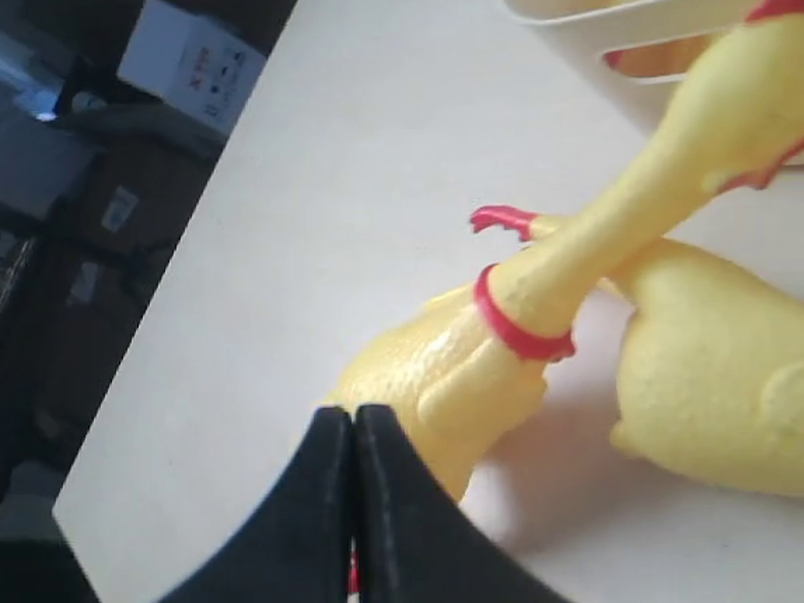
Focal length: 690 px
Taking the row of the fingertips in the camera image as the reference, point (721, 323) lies above it.
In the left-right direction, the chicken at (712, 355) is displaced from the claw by 12 centimetres right.
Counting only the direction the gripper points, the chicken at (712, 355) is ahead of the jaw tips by 10 centimetres.
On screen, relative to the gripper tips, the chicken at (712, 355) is higher.
